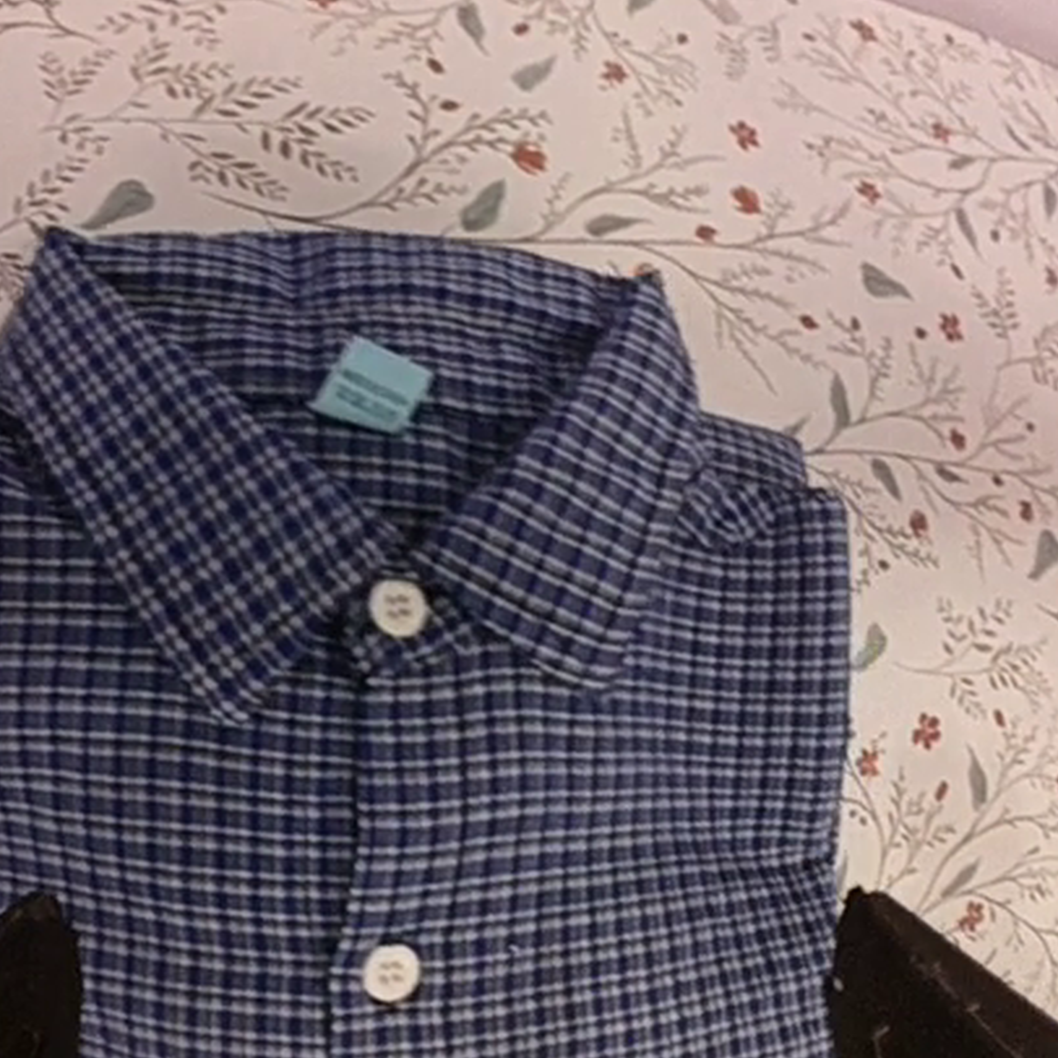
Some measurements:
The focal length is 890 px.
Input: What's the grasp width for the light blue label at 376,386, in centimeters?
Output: 2.0 centimeters, roughly.
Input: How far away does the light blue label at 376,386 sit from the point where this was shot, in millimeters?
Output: The depth is 191 millimeters.
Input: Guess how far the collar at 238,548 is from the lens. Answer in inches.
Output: It's 6.8 inches away.
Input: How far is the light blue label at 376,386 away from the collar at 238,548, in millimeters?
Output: It comes to 47 millimeters.
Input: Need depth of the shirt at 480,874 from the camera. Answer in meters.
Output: Its depth is about 0.178 meters.
